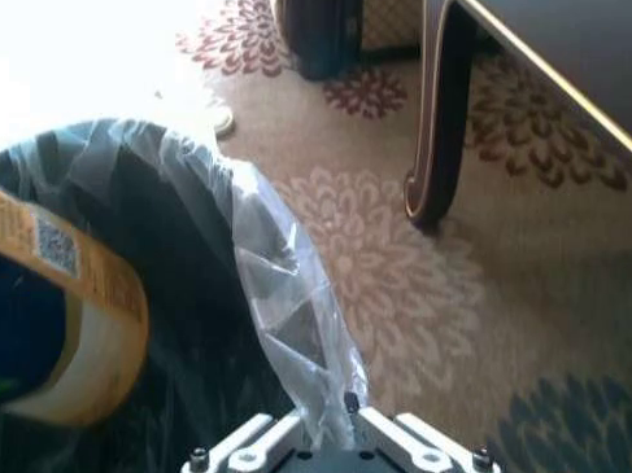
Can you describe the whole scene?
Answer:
A gripper with white jaws pinches the rim of a clear bag lining a dark bin, and an orange-and-white container with a square printed code is at the left. Behind it is a tan carpet with large flower-like patterns, along with a curved dark furniture leg. Bright light washes out the upper left corner.
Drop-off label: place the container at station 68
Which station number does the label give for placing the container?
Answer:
Station 68
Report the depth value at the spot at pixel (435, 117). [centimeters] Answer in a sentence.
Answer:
The photo places the spot at pixel (435, 117) at a depth of 64.7 cm.
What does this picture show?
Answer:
A gripper holds the edge of a clear liner in a dark bin, with an orange and white container at the left and a patterned carpet beyond.
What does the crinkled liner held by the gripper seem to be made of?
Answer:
Clear thin plastic
